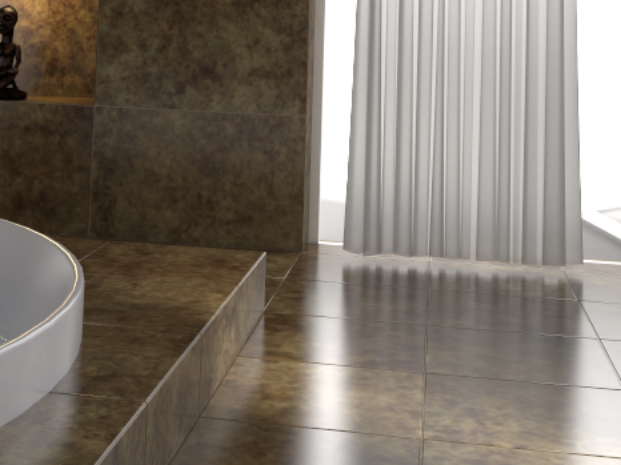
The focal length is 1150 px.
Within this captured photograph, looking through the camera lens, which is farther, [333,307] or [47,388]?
[333,307]

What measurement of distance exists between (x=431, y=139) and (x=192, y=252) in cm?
88

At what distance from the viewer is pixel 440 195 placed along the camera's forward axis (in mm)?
3049

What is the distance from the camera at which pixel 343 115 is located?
18.3 ft

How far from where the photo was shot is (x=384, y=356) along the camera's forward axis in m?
2.25

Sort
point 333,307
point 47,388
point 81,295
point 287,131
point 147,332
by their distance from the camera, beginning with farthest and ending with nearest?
point 287,131 > point 333,307 > point 147,332 > point 81,295 > point 47,388

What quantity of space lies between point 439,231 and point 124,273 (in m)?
1.08

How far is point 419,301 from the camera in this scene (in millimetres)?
2689

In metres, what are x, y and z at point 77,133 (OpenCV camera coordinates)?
(-0.64, -0.26, 3.20)

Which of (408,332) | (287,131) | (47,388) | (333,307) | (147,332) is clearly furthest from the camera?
(287,131)

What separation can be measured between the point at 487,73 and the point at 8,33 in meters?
1.36

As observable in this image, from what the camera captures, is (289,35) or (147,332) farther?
(289,35)

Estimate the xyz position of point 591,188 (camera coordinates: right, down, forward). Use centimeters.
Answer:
(92, -15, 395)

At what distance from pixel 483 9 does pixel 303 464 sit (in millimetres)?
1605

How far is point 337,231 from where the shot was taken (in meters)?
3.69

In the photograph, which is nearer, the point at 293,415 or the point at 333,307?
the point at 293,415

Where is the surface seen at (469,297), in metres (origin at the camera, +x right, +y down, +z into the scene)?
(0.36, 0.14, 2.75)

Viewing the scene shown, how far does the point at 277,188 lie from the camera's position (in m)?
3.16

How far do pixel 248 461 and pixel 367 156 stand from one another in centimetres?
145

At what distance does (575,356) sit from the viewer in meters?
2.32

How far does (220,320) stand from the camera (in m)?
2.01

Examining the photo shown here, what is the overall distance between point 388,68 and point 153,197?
73 cm

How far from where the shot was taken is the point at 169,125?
317 centimetres
